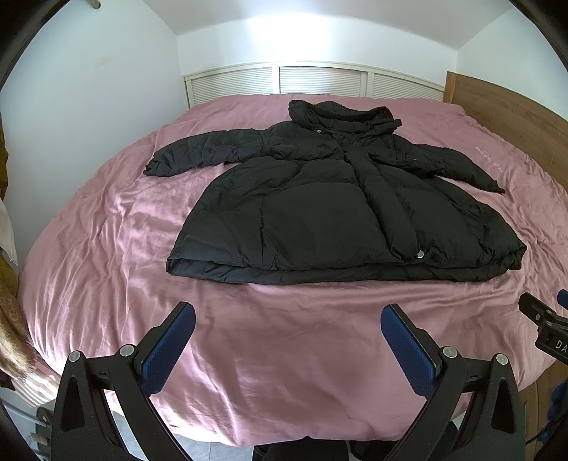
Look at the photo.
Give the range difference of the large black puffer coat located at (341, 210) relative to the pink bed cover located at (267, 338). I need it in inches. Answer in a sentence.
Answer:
Compared with the pink bed cover located at (267, 338), the large black puffer coat located at (341, 210) is farther from the lens by 2.2 in.
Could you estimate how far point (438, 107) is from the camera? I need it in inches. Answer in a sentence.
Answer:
The distance from the camera to point (438, 107) is 34.9 in.
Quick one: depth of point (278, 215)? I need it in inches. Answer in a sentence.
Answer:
In this image, the depth of point (278, 215) is roughly 11.4 in.
